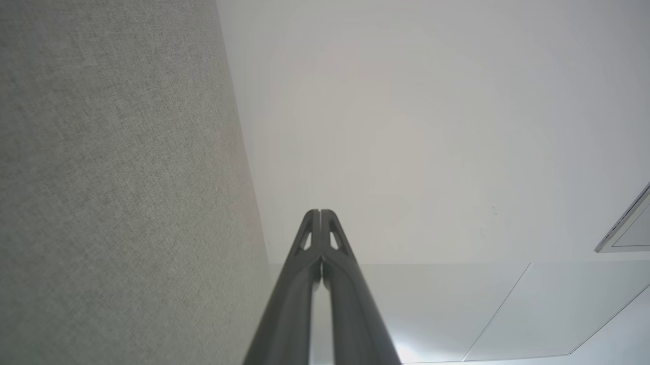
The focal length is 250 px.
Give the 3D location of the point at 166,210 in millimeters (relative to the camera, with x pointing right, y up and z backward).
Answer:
(-127, -30, -198)

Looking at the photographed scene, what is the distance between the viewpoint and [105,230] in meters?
0.145

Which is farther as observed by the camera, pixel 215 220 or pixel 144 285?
pixel 215 220

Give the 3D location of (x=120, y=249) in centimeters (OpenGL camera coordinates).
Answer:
(-13.0, -4.9, -15.4)

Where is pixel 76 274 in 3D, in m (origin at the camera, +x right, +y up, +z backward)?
(-0.134, -0.056, -0.127)

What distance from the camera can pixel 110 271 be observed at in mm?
147

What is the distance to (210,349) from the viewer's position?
0.268m

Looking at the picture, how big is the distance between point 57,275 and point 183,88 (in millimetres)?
171

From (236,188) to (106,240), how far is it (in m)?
0.213

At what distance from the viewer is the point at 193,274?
236 millimetres

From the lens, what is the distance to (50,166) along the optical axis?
0.379 feet

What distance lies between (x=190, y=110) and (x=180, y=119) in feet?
0.069

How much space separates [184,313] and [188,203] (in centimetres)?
10.1

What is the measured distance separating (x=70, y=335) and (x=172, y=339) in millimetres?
98

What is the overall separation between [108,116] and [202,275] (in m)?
0.175

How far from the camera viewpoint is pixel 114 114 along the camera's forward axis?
0.153 m

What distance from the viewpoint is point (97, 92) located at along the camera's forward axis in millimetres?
141

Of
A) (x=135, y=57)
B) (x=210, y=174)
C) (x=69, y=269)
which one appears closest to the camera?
(x=69, y=269)

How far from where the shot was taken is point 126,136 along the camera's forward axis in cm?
16.2

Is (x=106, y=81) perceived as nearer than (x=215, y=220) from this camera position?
Yes

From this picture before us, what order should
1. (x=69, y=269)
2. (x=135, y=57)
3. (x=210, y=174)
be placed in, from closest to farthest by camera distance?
(x=69, y=269), (x=135, y=57), (x=210, y=174)

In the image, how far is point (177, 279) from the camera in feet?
0.698
